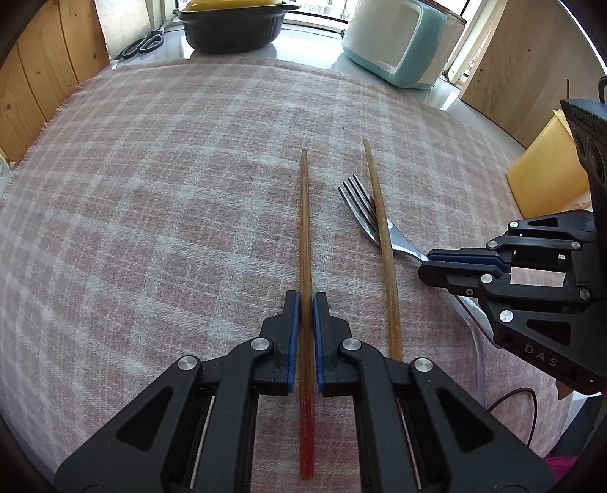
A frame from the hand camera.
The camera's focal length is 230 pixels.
Q1. Please report the distance between the lens and the fork at (x=364, y=212).
A1. Maybe 15.7 centimeters.

Q2. does pixel (x=295, y=327) sit closer to the lens than the pink checked cloth at (x=151, y=189) does
A2. yes

Q3. Guess how far pixel (x=284, y=237) is from the lens.
A3. Close to 14.2 centimeters.

Q4. How far back from the lens is pixel (x=304, y=210)?
A4. The depth is 15.0 centimeters.

Q5. distance from camera to pixel (x=276, y=237)?
A5. Roughly 14.2 centimeters from the viewpoint.

